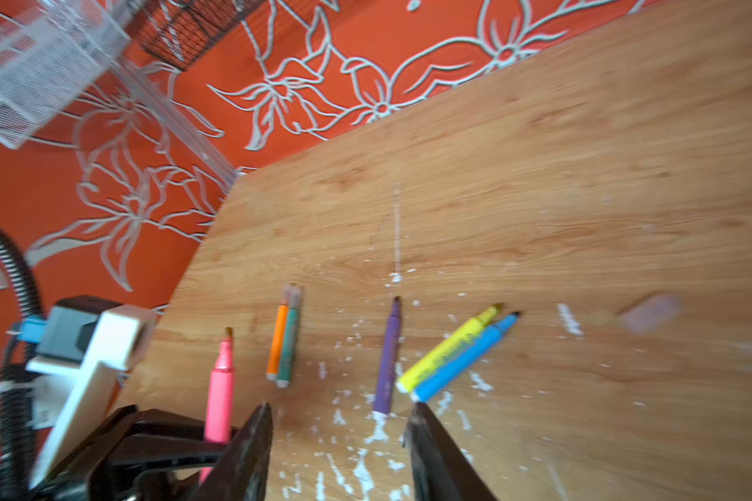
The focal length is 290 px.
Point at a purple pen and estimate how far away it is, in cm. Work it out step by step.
Pixel: (388, 360)
Edge pixels: (380, 412), (399, 296)
Size in pixels = √((399 − 380)² + (412 − 296)²) = 118 px
True size ≈ 11.8 cm
Depth = focal length × true size / size in pixels = 290 × 11.8 / 118 = 29.0 cm
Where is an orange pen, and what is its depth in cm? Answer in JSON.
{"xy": [277, 342], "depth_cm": 40.0}
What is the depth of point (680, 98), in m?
0.299
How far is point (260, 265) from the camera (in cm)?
55.1
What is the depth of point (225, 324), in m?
0.511
